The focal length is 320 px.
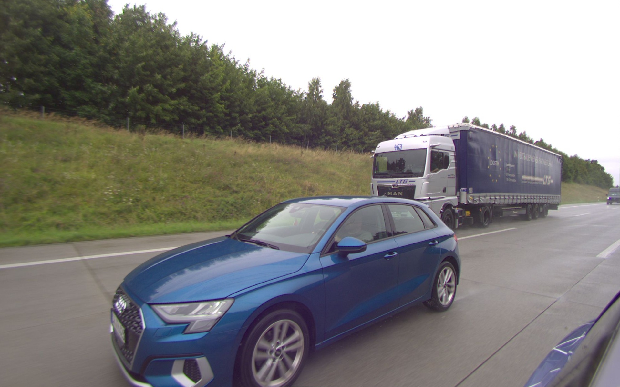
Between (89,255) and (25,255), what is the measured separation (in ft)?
4.44

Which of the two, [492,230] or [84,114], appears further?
[84,114]

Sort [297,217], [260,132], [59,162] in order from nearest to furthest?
1. [297,217]
2. [59,162]
3. [260,132]

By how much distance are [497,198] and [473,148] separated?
2960mm

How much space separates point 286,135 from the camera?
150ft

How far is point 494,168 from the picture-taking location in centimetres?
1390

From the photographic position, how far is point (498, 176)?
14244mm

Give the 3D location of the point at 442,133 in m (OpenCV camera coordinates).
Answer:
(5.10, -2.05, 11.96)

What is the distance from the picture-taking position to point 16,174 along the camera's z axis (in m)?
13.4

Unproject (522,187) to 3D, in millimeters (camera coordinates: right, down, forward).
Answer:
(11008, -118, 16291)

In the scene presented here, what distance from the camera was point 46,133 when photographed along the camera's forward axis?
17.8 metres

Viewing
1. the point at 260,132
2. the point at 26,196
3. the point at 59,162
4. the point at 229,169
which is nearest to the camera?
the point at 26,196

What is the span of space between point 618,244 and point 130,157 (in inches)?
790

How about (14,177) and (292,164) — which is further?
(292,164)

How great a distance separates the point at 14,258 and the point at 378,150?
1134cm

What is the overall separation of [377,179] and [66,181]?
1290 cm

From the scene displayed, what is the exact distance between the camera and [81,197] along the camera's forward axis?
44.8ft

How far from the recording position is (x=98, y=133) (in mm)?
21134

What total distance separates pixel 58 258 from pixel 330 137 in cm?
4454

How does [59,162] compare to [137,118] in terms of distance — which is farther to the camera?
[137,118]

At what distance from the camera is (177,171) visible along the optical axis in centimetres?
1833

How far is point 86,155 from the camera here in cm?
1703

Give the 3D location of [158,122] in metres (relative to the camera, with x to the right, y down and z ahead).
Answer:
(-16.02, -6.99, 34.71)
